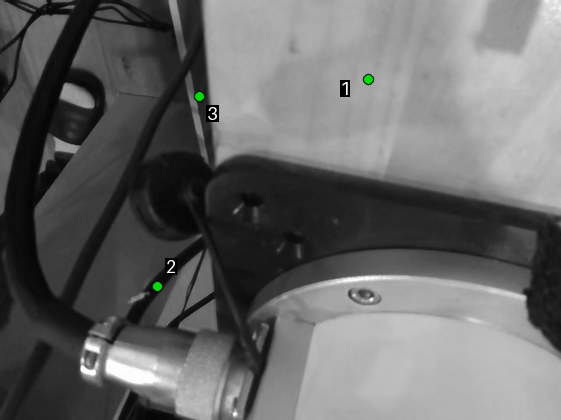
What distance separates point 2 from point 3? Approximately 839 millimetres.
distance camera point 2 About 217 millimetres from the camera.
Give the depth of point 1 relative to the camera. 108 millimetres or so.
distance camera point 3 Approximately 1012 millimetres.
